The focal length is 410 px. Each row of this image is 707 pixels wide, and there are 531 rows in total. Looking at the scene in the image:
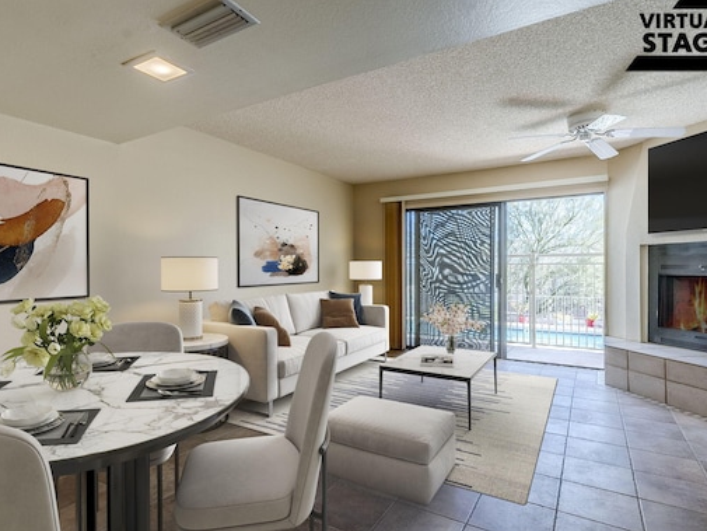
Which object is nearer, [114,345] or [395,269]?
[114,345]

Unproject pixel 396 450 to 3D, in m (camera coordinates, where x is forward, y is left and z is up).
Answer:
(2.11, -0.22, -0.95)

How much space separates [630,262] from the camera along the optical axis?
4.52 meters

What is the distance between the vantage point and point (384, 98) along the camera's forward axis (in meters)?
3.11

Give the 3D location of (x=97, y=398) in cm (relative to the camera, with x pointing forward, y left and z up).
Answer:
(133, 87, -45)

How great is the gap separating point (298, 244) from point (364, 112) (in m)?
2.14

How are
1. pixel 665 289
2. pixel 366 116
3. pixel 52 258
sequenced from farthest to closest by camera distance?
1. pixel 665 289
2. pixel 366 116
3. pixel 52 258

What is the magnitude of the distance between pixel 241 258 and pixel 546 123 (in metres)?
3.21

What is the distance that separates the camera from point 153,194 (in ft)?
11.1

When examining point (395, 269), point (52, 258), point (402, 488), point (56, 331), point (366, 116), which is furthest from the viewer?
point (395, 269)

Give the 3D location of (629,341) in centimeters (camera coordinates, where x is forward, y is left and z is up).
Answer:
(444, -287, -79)

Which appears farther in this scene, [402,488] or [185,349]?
[185,349]

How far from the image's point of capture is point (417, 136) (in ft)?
13.2

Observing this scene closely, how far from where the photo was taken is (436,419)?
2295 mm

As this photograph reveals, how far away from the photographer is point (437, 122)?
363 centimetres

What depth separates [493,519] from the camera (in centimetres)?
198

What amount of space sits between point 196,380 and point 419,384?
2.92m

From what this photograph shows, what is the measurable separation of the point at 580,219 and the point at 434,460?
5.14 m

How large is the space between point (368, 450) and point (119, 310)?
2.27 metres

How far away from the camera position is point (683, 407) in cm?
353

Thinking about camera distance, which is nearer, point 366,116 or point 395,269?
point 366,116

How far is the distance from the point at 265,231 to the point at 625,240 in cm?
396

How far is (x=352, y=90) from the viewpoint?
2.95 m
